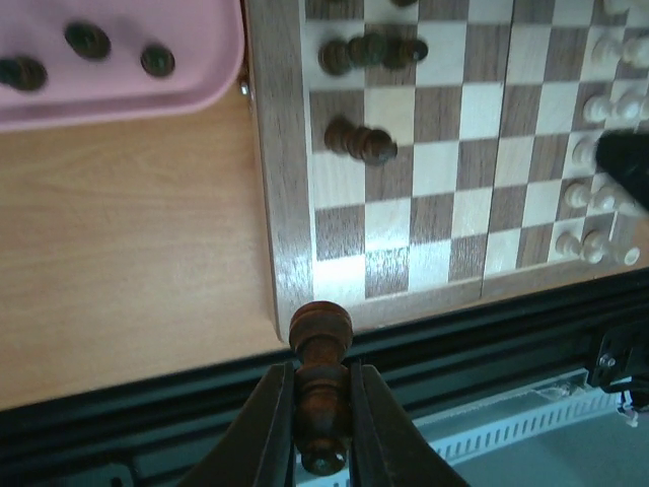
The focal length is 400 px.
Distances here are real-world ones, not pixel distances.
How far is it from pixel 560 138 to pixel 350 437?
263 mm

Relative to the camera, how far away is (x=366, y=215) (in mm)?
229

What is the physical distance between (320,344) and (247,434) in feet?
0.129

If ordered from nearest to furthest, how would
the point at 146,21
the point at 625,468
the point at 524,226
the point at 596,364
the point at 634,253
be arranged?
the point at 146,21
the point at 524,226
the point at 634,253
the point at 596,364
the point at 625,468

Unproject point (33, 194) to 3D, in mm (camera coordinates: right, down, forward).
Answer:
(-142, -25, 194)

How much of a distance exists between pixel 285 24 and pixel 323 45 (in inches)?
0.80

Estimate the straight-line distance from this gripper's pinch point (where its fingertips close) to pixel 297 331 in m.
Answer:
0.016

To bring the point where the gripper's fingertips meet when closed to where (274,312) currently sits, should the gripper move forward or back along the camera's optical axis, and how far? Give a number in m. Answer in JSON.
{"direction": "forward", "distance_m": 0.140}

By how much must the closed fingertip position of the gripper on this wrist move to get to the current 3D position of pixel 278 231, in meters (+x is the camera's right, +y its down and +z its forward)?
(-0.024, -0.042, 0.120)

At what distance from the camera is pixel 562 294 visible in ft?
1.150

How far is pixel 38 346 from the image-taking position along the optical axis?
0.714 ft

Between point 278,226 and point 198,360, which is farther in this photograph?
point 198,360

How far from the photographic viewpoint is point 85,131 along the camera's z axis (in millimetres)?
192

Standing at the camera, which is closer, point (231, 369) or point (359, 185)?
point (359, 185)

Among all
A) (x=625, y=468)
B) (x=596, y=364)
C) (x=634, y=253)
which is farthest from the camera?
(x=625, y=468)

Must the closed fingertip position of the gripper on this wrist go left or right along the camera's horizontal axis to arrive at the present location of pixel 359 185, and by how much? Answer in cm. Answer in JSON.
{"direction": "right", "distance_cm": 2.1}

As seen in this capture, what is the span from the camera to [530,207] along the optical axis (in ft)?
0.873

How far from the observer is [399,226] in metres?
0.238

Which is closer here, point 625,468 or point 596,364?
point 596,364

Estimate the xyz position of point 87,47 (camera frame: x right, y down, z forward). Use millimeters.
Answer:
(-102, -87, 171)

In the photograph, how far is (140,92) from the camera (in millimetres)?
192

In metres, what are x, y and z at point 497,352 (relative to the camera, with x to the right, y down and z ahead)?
(0.154, 0.093, 0.345)

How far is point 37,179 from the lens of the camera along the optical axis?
0.629 ft

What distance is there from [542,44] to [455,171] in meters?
0.087

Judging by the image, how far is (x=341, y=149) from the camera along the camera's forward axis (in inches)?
7.98

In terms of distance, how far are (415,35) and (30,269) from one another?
0.764ft

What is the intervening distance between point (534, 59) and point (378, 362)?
0.747 feet
